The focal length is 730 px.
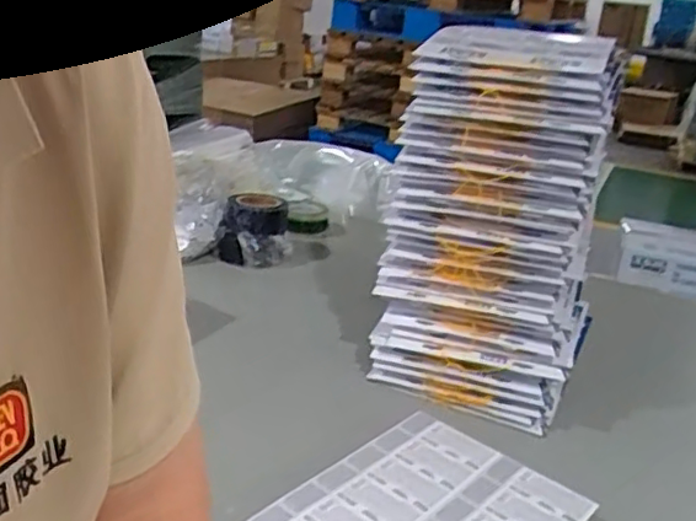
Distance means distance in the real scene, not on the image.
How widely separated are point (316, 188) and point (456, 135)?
82.4 centimetres

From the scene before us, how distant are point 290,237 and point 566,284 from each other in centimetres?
60.9

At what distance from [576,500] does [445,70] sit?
0.53m

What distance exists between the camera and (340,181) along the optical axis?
5.503ft

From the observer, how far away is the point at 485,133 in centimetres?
86.6

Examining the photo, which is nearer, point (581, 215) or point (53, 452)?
point (53, 452)

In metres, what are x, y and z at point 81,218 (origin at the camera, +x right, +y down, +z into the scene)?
(-0.091, -0.014, 0.248)

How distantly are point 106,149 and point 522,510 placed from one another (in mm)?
634

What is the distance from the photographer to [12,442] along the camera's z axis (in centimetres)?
23.7

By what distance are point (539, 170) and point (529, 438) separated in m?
0.34

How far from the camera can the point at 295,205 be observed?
156.5cm

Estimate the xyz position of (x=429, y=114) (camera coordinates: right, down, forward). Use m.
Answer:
(0.102, -0.181, 0.905)

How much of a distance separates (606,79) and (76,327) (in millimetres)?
749

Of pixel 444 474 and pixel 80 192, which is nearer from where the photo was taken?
pixel 80 192

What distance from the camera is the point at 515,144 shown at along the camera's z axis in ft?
2.82

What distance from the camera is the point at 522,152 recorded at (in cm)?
86.0

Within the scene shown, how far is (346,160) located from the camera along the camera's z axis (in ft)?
5.52

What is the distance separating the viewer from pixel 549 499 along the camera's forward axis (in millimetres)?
766

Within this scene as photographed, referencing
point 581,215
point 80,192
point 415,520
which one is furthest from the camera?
point 581,215

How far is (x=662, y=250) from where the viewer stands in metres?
2.24

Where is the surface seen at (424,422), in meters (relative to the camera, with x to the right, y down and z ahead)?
(0.092, 0.194, 0.874)

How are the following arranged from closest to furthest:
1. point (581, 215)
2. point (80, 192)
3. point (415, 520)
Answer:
point (80, 192) → point (415, 520) → point (581, 215)

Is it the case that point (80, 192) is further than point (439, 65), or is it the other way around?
point (439, 65)
